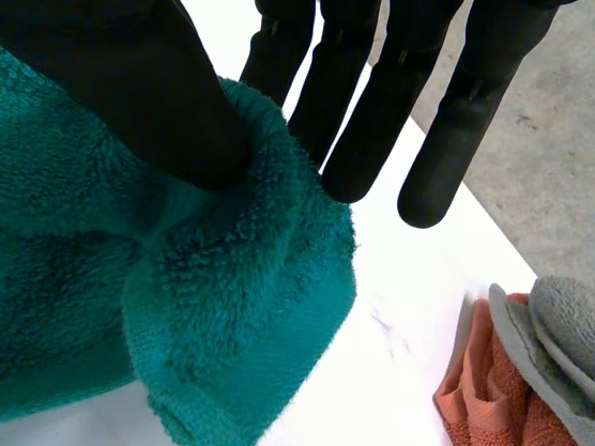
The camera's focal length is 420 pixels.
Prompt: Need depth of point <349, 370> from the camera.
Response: 8.7 inches

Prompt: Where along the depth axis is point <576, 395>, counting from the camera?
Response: 8.2 inches

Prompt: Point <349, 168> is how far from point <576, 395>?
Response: 7.0 inches

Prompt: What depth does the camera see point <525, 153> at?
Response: 21.4 inches

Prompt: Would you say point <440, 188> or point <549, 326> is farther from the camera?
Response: Point <549, 326>

